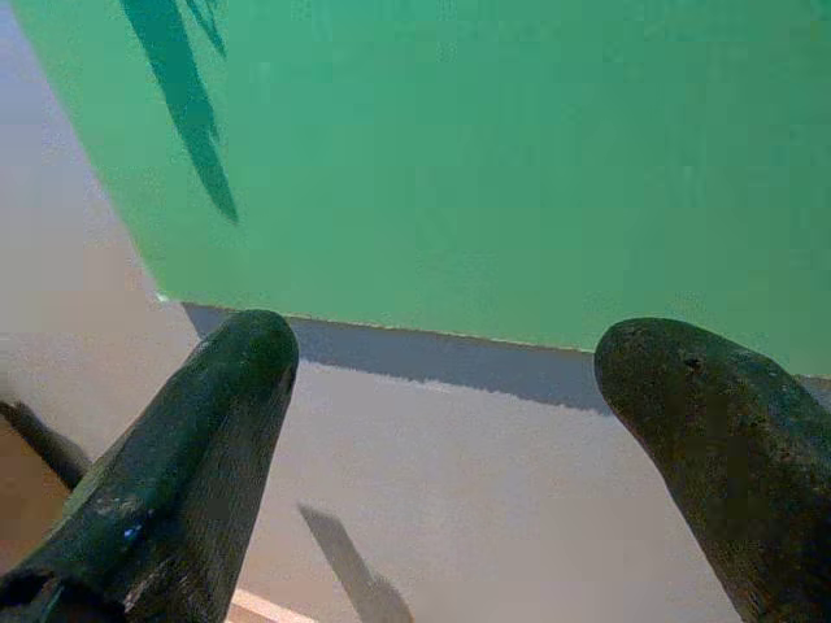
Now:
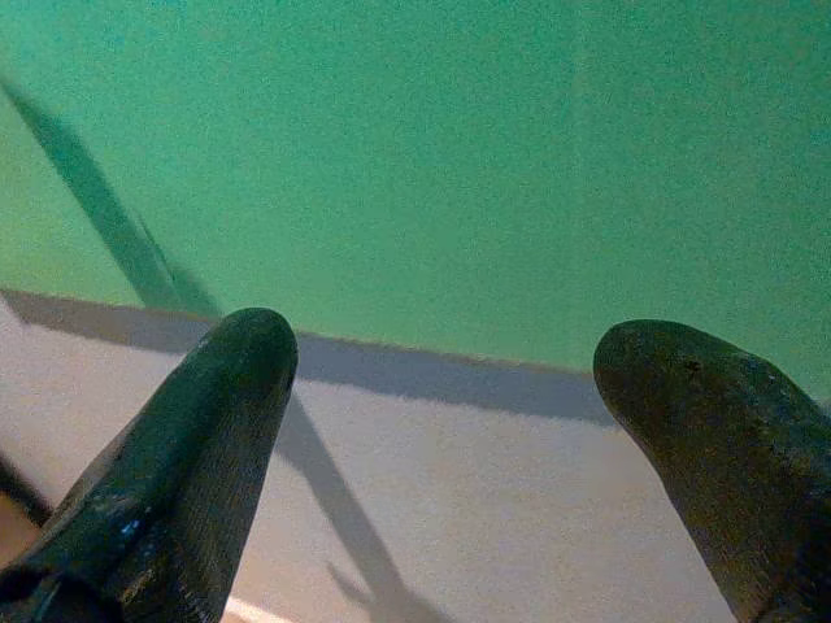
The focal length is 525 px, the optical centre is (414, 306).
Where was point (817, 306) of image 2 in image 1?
out of view
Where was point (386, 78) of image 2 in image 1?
out of view
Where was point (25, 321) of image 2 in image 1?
hidden
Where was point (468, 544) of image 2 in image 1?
hidden
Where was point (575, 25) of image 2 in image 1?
out of view
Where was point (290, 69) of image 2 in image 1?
out of view
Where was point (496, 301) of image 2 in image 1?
out of view
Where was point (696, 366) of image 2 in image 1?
on the gripper
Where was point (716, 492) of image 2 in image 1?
on the gripper
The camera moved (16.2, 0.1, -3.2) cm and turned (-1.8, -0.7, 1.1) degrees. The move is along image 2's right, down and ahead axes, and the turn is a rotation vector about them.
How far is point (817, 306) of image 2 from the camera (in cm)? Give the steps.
Match in image 1: out of view, so can't triangulate
Depth by eye ~ 12.8 cm
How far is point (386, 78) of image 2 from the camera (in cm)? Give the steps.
Match in image 1: out of view, so can't triangulate
Depth by eye ~ 13.7 cm
